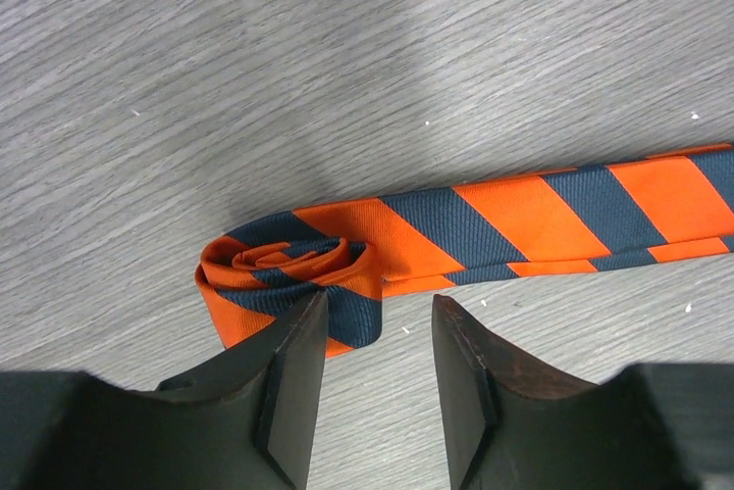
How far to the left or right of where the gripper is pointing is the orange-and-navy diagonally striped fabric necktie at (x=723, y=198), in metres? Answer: From here, 0.129 metres to the right.
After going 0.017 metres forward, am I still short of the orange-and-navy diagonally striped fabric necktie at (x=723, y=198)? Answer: Yes.
